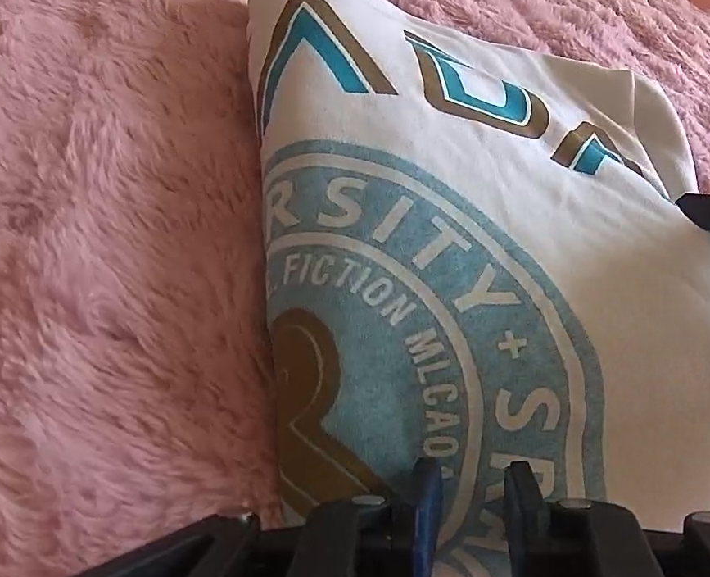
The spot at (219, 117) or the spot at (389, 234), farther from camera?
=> The spot at (219, 117).
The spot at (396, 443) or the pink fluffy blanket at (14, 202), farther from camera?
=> The pink fluffy blanket at (14, 202).
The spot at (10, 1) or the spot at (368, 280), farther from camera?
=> The spot at (10, 1).
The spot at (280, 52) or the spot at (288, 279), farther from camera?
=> The spot at (280, 52).
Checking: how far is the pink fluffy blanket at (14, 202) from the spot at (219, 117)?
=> 9.9 cm.
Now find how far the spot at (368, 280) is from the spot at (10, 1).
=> 30.5 cm.
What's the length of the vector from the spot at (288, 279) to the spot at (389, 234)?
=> 3.3 cm.
